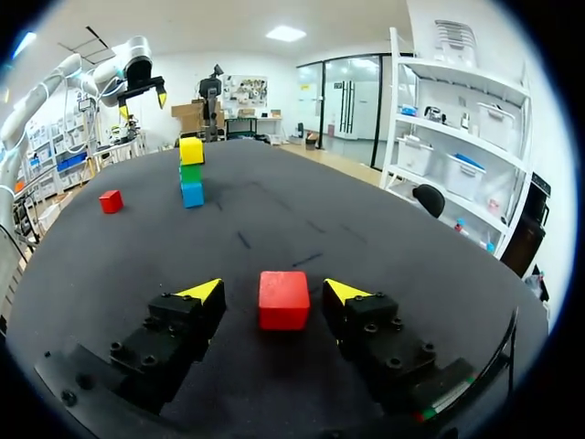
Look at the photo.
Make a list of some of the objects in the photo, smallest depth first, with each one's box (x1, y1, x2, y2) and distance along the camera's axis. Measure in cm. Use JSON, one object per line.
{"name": "red cube", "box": [259, 272, 310, 331], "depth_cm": 10.5}
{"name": "yellow cube", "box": [179, 137, 204, 166], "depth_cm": 23.8}
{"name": "blue cube", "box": [181, 183, 204, 209], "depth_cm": 25.5}
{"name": "green cube", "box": [179, 165, 201, 184], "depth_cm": 25.8}
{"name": "black chair", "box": [412, 184, 445, 219], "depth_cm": 84.6}
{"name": "cardboard box", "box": [171, 102, 203, 133], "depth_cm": 323.0}
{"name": "cardboard box", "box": [216, 102, 225, 128], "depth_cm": 332.6}
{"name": "bulletin board", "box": [223, 75, 268, 107], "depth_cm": 388.2}
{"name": "cardboard box", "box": [238, 109, 255, 118], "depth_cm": 417.2}

